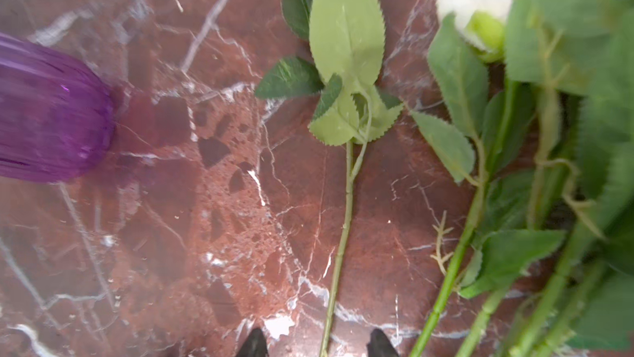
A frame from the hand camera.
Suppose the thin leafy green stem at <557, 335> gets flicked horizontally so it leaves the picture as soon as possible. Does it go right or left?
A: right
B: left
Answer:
A
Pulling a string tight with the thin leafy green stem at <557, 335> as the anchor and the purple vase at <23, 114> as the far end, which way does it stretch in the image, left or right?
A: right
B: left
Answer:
B
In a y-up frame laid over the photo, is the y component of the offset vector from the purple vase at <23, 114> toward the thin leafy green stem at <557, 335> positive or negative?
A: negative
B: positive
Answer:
A
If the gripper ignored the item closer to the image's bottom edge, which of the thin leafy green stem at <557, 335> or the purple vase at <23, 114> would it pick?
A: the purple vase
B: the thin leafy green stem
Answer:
A
